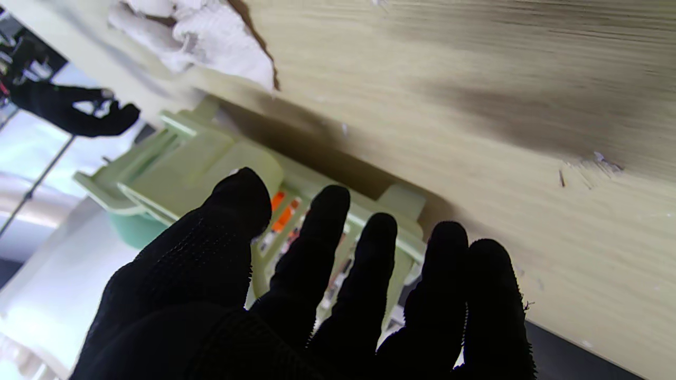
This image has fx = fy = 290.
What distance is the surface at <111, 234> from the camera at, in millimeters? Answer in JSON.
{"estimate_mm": 907}
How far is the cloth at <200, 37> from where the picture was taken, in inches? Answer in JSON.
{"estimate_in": 9.7}
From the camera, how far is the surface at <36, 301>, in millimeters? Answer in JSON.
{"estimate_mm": 848}
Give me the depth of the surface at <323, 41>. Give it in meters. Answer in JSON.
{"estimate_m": 0.194}
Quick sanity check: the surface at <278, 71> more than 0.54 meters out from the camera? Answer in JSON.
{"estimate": false}
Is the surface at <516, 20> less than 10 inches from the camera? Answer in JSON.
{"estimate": true}
